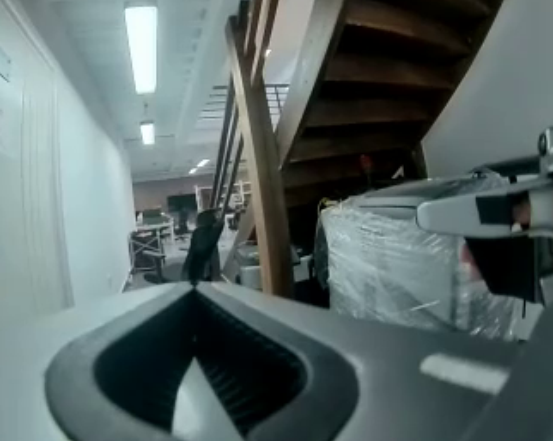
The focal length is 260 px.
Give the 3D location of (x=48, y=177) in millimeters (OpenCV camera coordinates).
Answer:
(-1151, -176, 986)

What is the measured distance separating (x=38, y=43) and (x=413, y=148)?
263.6 centimetres

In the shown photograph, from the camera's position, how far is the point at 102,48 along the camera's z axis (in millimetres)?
1495

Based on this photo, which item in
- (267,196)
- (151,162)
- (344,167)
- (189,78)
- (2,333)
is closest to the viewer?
(2,333)

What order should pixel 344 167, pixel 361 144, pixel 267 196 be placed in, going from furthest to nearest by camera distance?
pixel 344 167 → pixel 361 144 → pixel 267 196

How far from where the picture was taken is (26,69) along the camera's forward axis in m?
0.67

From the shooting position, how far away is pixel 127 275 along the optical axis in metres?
3.25

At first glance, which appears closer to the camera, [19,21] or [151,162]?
[19,21]

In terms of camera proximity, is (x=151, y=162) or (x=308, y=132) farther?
(x=151, y=162)

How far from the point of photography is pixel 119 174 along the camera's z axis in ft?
9.99

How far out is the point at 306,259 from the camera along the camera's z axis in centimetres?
193.7

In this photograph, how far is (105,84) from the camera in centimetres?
206.3

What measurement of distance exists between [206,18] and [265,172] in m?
1.23

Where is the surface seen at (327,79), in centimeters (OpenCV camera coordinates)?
(25.4, -60.9, 108.0)

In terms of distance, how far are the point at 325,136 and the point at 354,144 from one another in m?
0.24

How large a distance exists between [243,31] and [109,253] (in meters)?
2.38

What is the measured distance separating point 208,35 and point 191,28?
0.891 ft

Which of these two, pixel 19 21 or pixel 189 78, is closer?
pixel 19 21

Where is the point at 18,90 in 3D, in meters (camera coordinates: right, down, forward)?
(-1.052, -0.514, 0.632)

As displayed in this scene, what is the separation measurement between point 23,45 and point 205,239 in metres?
1.87

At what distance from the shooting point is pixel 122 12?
47.02 inches

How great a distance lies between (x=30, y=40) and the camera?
65.5cm

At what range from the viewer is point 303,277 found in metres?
1.93
